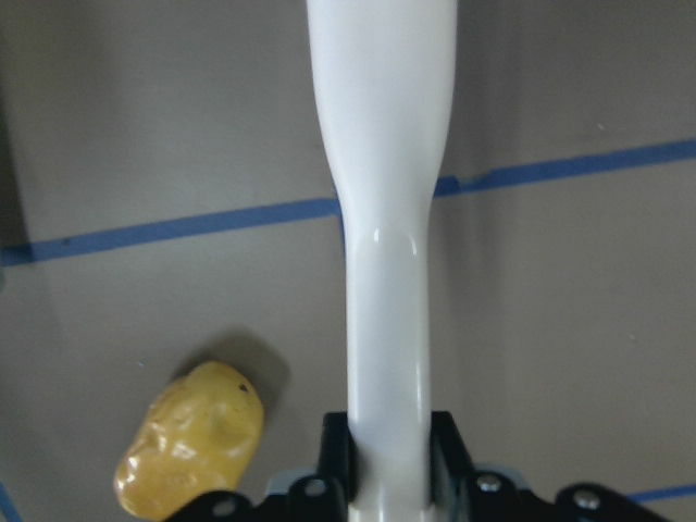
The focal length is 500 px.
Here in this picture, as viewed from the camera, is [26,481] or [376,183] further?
[26,481]

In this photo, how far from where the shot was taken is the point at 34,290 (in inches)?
10.11

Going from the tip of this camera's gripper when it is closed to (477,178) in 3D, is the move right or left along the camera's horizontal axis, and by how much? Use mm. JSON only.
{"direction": "right", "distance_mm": 50}

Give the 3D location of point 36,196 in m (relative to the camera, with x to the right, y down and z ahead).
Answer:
(-0.151, -0.029, 0.238)

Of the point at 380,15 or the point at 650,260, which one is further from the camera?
the point at 650,260

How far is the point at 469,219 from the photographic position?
0.842 feet

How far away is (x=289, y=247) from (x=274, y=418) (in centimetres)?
11.4

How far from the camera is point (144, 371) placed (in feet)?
0.929

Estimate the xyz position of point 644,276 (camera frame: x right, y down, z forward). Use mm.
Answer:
(161, 11, 279)

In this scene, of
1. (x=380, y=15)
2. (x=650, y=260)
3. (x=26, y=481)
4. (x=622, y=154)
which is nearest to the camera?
(x=380, y=15)

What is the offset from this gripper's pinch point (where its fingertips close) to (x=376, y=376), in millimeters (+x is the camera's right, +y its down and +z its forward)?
(-5, -28, -26)

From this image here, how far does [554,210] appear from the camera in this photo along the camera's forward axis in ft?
0.846

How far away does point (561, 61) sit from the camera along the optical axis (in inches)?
9.02

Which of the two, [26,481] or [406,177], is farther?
[26,481]

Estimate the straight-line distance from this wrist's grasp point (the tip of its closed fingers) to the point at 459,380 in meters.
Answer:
0.155

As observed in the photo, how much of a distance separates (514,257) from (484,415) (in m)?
0.112

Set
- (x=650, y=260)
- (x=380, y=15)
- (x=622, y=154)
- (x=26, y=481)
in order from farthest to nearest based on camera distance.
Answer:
(x=26, y=481), (x=650, y=260), (x=622, y=154), (x=380, y=15)

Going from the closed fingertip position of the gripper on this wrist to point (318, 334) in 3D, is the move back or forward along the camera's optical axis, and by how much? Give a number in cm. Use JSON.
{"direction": "forward", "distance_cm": 12.4}

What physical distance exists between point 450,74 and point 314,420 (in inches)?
9.24

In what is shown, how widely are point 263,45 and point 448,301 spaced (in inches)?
6.30

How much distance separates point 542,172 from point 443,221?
54 millimetres

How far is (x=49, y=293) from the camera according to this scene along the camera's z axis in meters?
0.258

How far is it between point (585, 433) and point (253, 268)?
23.8 centimetres

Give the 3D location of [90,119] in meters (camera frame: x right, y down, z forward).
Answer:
(-0.119, -0.063, 0.226)

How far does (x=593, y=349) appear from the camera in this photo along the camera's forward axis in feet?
0.977

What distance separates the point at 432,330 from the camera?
0.286 metres

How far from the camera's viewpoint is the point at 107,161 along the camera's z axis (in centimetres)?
23.5
